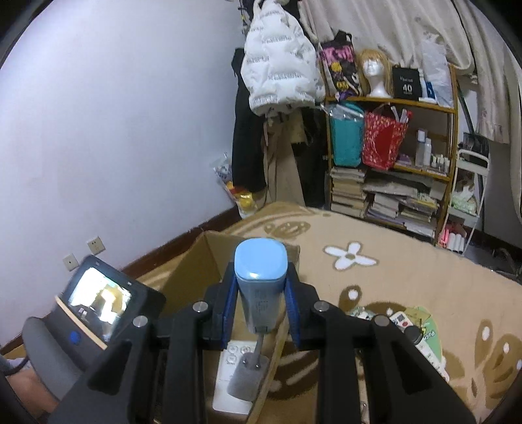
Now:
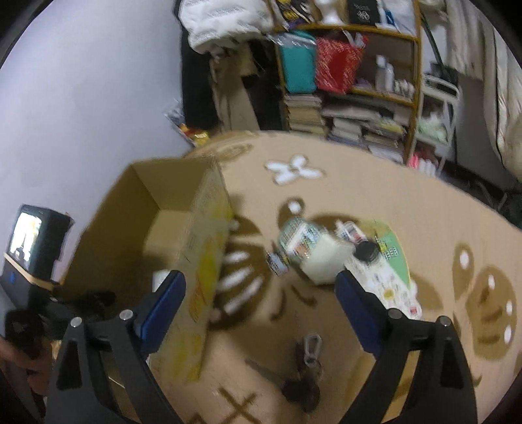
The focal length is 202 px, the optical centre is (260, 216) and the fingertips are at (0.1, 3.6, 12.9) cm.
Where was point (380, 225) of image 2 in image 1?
[422, 311]
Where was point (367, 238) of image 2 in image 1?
[412, 324]
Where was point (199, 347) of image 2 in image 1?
[259, 413]
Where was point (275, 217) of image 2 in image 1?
[337, 303]
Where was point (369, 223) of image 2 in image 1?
[414, 310]
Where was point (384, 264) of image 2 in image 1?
[424, 345]
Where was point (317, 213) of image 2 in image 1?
[372, 302]
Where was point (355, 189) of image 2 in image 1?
[402, 278]
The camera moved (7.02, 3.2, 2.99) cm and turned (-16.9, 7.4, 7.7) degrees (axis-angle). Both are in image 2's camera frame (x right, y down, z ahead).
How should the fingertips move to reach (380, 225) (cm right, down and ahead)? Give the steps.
In image 1: (422, 311)
Lens distortion: too large to triangulate
Depth ≈ 23.0 cm
Right of the camera ≈ 15.6 cm
Down from the camera ≈ 1.2 cm
From the fingertips = (right, down, depth) - fingertips = (15.6, 1.2, 23.0) - (0.1, 3.6, 12.9) = (15.5, -2.4, 10.1) cm
Between the fingers? no
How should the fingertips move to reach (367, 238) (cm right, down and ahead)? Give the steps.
In image 1: (412, 324)
Lens distortion: too large to triangulate
Depth ≈ 22.0 cm
Right of the camera ≈ 13.0 cm
Down from the camera ≈ 2.7 cm
From the fingertips = (right, down, depth) - fingertips = (13.0, 2.7, 22.0) - (0.1, 3.6, 12.9) = (12.9, -0.9, 9.1) cm
Between the fingers? no
